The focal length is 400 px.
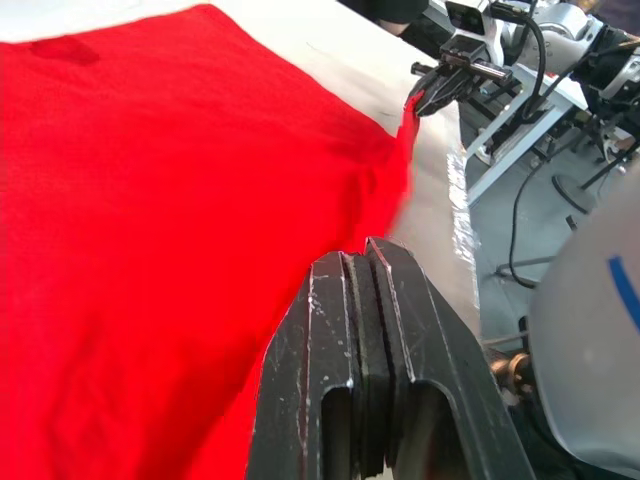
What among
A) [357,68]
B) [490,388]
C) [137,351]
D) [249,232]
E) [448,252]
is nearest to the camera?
[490,388]

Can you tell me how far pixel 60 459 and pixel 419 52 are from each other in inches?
27.94

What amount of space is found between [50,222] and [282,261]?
116mm

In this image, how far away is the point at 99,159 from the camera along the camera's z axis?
0.217m

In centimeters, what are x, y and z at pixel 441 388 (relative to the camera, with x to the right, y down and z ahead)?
(1.7, 2.1, 5.3)

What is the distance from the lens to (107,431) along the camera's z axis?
139mm

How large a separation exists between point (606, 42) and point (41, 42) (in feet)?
1.581

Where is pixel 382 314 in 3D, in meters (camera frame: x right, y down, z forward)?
(0.010, 0.013, 0.065)

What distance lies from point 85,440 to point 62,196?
0.374 ft

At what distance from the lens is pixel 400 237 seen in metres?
0.306

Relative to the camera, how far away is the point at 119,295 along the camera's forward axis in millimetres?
170

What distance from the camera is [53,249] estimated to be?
0.167m

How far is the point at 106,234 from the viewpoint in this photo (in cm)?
18.6

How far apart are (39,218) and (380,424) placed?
0.181m

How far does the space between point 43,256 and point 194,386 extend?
8.4 centimetres

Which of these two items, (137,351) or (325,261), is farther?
(137,351)

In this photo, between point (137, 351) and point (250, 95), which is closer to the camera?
point (137, 351)

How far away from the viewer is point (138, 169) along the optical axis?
0.226m

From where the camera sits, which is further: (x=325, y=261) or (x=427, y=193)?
(x=427, y=193)

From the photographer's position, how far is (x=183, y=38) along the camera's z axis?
0.362 metres

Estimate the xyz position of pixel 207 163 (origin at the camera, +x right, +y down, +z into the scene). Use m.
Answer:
(-0.074, -0.049, 0.256)

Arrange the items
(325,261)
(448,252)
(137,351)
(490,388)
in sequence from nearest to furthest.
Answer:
(490,388) < (325,261) < (137,351) < (448,252)

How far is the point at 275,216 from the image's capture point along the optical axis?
24.9 cm
